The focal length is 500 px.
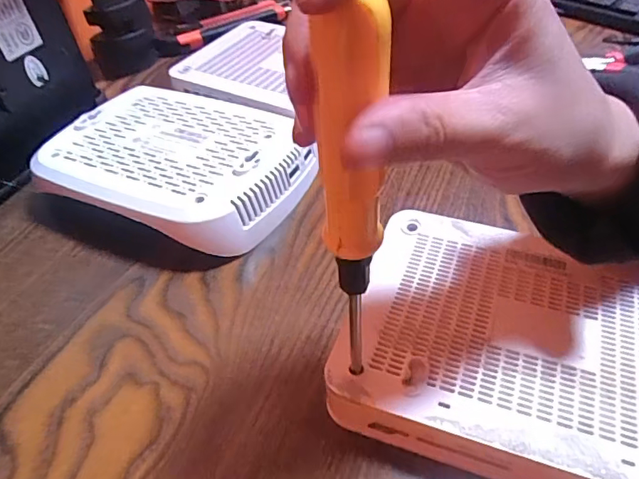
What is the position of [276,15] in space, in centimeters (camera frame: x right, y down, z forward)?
(-4.4, -24.0, 52.8)

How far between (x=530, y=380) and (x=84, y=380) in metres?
0.218

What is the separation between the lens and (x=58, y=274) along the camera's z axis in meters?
0.318

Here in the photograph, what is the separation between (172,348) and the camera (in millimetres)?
272

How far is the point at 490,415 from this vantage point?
0.201 m

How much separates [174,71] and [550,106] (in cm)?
35.0

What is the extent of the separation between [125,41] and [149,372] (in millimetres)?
330

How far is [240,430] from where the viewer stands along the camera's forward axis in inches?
9.46

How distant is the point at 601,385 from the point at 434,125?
0.500 ft

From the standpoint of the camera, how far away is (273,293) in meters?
0.295

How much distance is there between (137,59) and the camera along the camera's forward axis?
1.565ft

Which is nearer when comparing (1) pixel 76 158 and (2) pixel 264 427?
(2) pixel 264 427

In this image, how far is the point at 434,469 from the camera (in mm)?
218

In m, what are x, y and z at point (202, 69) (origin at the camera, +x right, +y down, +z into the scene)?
(-0.096, -0.142, 0.419)

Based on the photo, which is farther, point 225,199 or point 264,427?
point 225,199

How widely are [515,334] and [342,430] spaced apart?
0.092 meters

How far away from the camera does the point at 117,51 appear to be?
468 millimetres

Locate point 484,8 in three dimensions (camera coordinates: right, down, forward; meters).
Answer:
(0.046, -0.064, 0.133)

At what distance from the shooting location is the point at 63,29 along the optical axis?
1.224ft

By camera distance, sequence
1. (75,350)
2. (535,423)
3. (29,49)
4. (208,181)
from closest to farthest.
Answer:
(535,423) < (75,350) < (208,181) < (29,49)

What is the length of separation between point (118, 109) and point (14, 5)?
0.086 m

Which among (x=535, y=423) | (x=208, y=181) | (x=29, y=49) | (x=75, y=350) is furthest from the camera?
(x=29, y=49)

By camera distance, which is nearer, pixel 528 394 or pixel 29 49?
pixel 528 394
